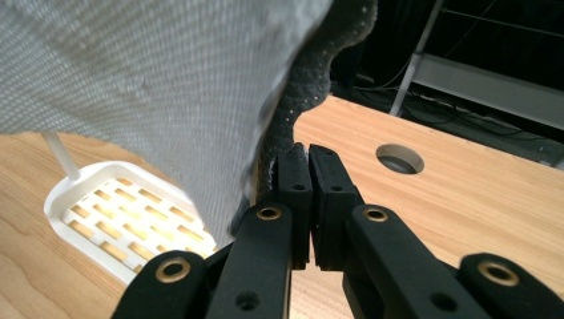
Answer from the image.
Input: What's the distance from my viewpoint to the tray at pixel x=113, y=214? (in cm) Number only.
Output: 20.5
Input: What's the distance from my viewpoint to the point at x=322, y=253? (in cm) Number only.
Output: 8.3
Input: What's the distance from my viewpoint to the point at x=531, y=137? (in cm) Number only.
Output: 157.7
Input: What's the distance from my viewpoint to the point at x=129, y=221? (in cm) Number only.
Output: 20.2
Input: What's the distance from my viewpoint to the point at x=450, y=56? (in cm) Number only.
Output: 150.9
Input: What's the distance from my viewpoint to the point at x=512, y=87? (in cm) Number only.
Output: 121.8
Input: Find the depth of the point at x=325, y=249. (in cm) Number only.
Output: 8.2
